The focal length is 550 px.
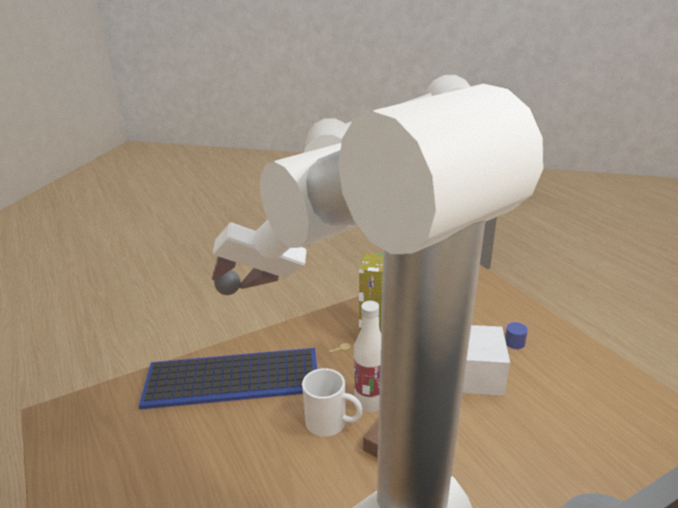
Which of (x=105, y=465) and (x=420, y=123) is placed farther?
(x=105, y=465)

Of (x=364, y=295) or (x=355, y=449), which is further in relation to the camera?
(x=364, y=295)

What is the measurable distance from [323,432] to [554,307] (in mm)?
1717

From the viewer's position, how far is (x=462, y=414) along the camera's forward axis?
1054 millimetres

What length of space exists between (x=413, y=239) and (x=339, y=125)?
83.8 cm

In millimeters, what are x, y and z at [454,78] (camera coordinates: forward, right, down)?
(1149, 242, -367)

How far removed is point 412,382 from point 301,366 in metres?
0.702

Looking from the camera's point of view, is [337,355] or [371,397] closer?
[371,397]

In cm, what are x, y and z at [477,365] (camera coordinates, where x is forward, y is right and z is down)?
(106.2, 26.9, 21.5)

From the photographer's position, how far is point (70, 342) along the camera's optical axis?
7.486 feet

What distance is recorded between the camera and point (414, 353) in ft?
1.530

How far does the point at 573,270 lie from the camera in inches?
105.29

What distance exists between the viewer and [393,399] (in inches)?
20.02

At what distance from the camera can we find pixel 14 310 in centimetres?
249.9

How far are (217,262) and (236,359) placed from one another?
0.442 m

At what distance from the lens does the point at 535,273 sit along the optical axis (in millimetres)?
2662

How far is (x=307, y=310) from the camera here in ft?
8.022
